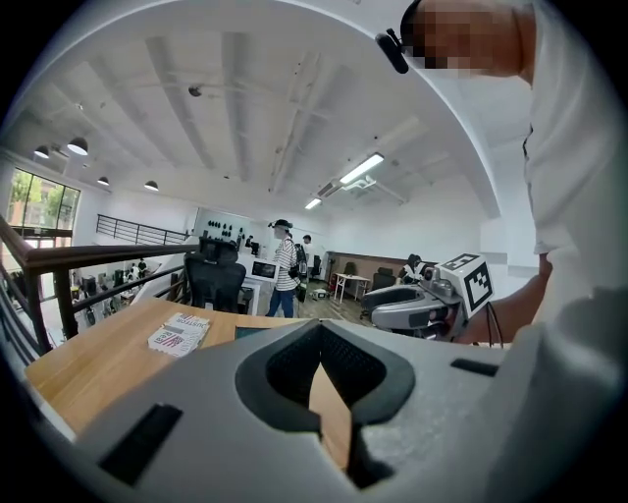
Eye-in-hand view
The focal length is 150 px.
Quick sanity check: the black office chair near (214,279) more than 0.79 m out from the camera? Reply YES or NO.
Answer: YES.
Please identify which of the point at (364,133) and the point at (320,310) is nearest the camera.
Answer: point at (364,133)
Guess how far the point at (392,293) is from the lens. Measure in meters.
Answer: 0.22
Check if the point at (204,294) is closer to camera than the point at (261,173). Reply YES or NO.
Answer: YES.
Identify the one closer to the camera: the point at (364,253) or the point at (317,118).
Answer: point at (317,118)
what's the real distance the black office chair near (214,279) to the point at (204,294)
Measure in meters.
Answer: 0.17
